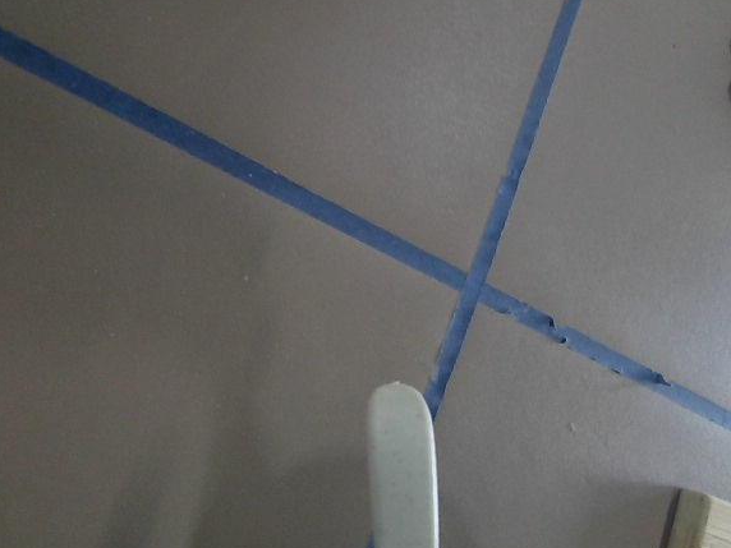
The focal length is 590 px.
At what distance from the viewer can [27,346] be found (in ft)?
0.67

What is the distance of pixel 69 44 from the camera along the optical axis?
0.22 metres

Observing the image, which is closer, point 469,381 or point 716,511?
point 469,381

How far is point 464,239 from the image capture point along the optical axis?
0.28m

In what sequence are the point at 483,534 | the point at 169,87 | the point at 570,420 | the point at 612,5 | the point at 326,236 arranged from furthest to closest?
the point at 612,5
the point at 570,420
the point at 483,534
the point at 326,236
the point at 169,87

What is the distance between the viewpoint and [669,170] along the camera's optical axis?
334 mm

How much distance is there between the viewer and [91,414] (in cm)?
21.2

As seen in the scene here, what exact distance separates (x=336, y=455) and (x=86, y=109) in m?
0.17

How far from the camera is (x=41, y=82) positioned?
8.32 inches

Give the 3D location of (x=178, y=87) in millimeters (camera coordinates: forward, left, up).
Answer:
(230, 72, 72)

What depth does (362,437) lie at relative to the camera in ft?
0.83

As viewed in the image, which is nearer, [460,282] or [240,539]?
[240,539]

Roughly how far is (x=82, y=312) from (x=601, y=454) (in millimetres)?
251

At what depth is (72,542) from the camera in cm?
20.7

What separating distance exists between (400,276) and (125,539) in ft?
0.48

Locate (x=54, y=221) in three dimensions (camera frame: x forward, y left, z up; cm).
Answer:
(21.1, 11.1, 1.9)

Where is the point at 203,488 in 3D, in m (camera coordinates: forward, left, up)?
(0.226, 0.061, -0.082)

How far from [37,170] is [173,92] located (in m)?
0.06

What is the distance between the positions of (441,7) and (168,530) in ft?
0.83

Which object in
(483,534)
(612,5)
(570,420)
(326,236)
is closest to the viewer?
(326,236)

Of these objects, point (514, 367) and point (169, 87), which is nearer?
point (169, 87)

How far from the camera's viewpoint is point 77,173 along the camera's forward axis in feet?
0.70

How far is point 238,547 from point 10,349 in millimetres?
111
